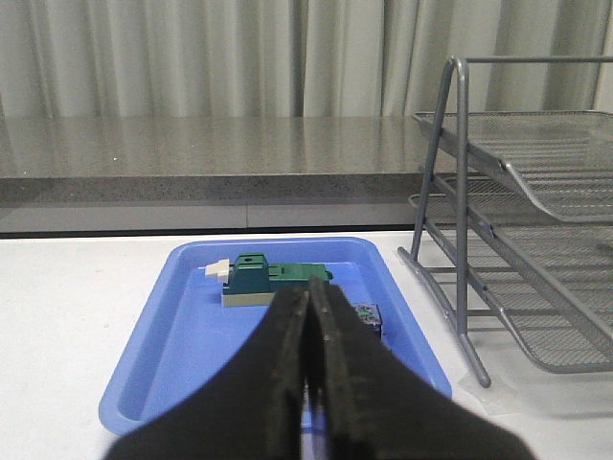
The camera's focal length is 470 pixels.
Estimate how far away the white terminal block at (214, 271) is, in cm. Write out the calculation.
Real size ≈ 2.7 cm
Opposite edges: (205, 271), (229, 271)
Size in the image = 229 − 205 = 24 px
Distance = focal length × real size ÷ size in the image = 470 × 2.7 ÷ 24 = 52.9 cm
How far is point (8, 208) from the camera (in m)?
0.698
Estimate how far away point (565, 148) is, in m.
0.585
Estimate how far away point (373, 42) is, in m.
1.270
